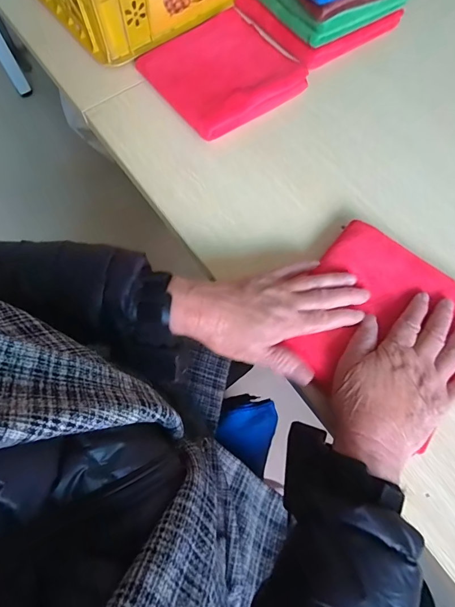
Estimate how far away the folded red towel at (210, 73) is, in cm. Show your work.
Opposite edges: (135, 64), (306, 87)
Actual span ~ 23.2 cm
Span in the image = sqrt((306 - 135)**2 + (87 - 64)**2) = 173 px
Focal length ~ 360 px
Distance from the camera = focal length * actual span / span in the image = 360 * 23.2 / 173 = 48.3 cm
